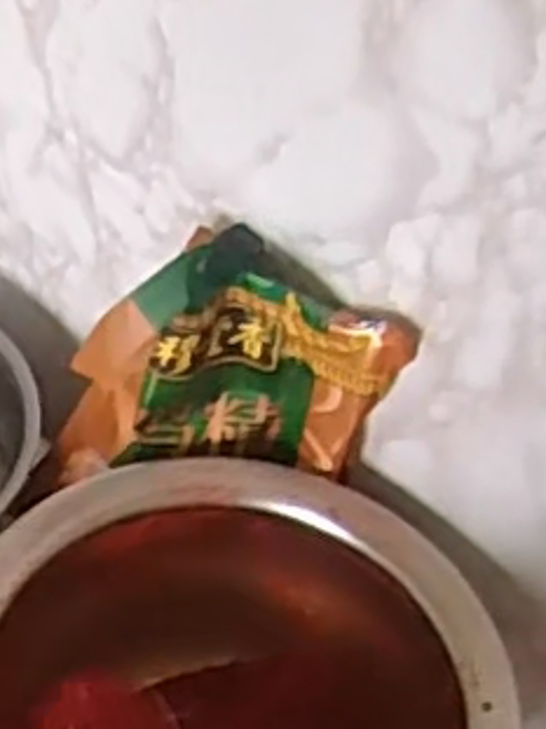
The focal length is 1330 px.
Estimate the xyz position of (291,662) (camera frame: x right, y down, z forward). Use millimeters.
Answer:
(12, 178, 789)

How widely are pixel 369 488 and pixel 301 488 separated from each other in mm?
52

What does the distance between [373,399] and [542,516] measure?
107mm

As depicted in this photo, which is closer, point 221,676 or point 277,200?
point 277,200

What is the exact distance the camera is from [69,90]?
776 mm

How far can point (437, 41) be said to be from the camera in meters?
0.581

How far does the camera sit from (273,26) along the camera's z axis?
640mm

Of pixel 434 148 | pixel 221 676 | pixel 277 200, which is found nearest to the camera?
pixel 434 148

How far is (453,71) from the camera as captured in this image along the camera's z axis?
1.913 ft

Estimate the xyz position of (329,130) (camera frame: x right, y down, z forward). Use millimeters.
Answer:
(25, -108, 652)

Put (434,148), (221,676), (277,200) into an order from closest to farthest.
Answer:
1. (434,148)
2. (277,200)
3. (221,676)

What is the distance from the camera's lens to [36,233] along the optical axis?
890 mm

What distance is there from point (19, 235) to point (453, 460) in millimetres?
356

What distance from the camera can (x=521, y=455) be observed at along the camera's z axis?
2.265 ft

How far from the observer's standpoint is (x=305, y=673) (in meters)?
0.785

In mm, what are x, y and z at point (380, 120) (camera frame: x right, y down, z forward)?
(47, -108, 627)

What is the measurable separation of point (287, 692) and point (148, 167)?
1.041 feet

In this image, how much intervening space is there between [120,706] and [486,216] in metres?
0.287

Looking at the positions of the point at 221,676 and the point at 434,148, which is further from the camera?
the point at 221,676

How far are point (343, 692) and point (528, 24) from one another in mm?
399

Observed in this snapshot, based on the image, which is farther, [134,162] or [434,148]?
[134,162]

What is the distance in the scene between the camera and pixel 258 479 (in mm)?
745

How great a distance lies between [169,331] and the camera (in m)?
0.691
